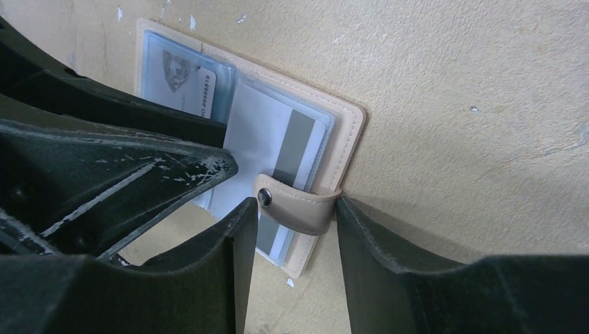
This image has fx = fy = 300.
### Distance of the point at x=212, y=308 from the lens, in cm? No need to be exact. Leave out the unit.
7

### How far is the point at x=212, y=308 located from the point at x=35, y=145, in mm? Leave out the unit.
89

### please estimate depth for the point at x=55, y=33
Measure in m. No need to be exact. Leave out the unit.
0.25

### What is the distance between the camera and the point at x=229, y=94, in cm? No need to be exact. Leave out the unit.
16

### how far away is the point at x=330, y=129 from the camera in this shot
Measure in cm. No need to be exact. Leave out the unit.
14

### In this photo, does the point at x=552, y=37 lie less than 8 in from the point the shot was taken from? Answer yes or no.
Yes

